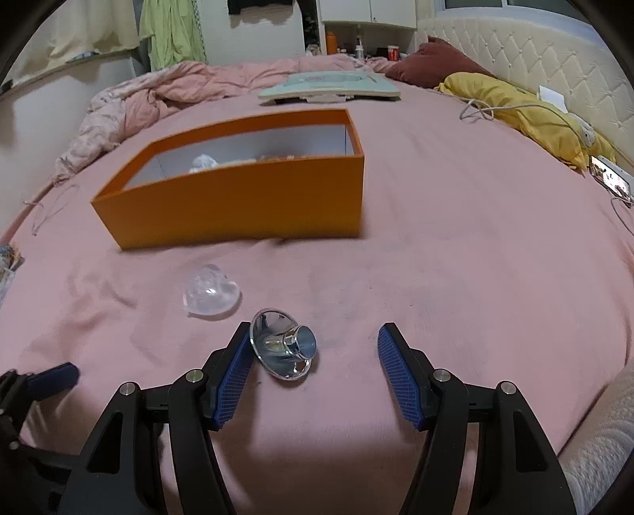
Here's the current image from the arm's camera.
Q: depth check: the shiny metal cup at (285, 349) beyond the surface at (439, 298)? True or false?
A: false
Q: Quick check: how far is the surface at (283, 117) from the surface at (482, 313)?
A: 24.4 centimetres
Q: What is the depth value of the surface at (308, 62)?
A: 84.2 centimetres
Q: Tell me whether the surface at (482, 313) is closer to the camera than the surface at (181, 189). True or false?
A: true
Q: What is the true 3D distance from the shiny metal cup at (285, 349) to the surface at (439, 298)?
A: 9.2 centimetres
